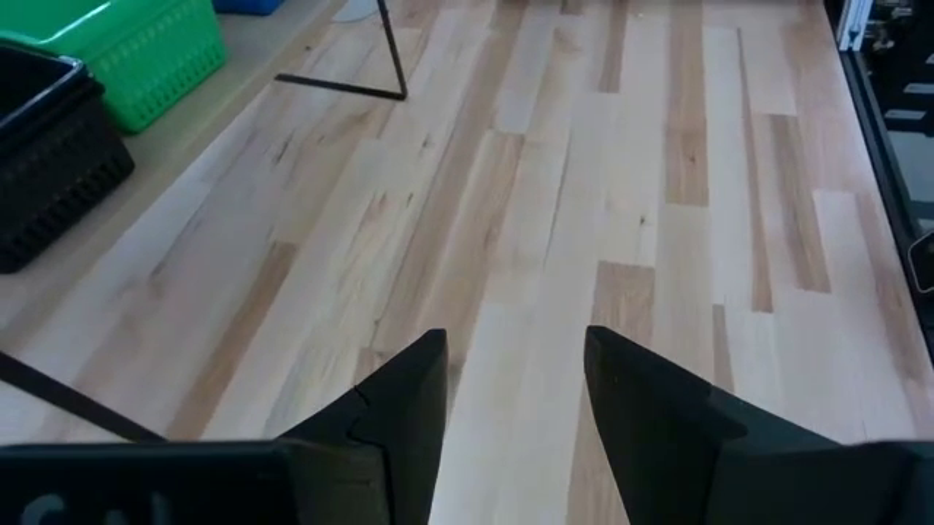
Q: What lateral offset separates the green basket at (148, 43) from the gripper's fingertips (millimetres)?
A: left by 209mm
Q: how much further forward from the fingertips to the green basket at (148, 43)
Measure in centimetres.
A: 21.8cm
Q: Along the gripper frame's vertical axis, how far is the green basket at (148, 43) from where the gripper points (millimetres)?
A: up by 87mm
